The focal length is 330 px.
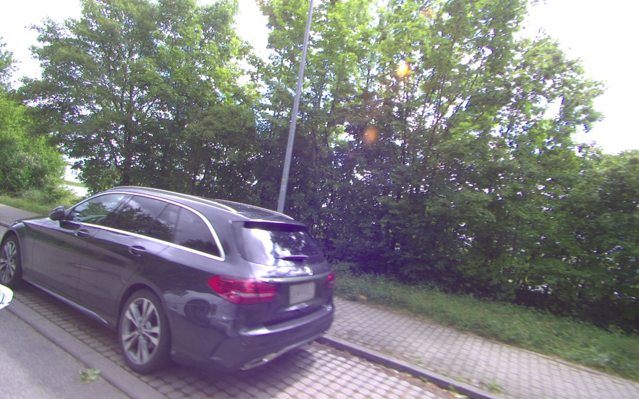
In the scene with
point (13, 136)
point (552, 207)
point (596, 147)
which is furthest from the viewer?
point (13, 136)

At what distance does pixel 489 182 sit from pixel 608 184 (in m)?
2.12

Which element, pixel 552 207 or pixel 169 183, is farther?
pixel 169 183

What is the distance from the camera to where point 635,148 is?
6266 mm

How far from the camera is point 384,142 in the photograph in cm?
921

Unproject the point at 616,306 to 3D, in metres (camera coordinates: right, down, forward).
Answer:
(6.10, 1.94, 6.79)

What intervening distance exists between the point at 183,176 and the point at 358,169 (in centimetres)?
628

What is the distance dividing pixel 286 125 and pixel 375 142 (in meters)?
3.00

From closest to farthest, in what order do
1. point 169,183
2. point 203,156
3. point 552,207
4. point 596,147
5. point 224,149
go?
1. point 552,207
2. point 596,147
3. point 224,149
4. point 203,156
5. point 169,183

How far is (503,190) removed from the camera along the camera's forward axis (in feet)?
20.5

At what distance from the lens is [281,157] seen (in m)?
8.54

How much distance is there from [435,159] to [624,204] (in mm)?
3607

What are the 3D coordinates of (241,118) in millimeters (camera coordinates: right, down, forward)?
(-2018, -2186, 8324)

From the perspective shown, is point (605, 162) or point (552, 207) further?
point (605, 162)

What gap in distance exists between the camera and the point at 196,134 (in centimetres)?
912

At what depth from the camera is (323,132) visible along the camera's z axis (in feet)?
29.3

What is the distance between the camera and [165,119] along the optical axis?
11.4 metres

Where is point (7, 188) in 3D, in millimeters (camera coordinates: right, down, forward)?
(-14436, -879, 15103)

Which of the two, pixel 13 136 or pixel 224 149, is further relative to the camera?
pixel 13 136

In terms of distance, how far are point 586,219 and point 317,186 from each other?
6.16 meters

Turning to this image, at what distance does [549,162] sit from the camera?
671 cm

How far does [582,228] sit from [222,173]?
8862 millimetres

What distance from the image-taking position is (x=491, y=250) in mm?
7882
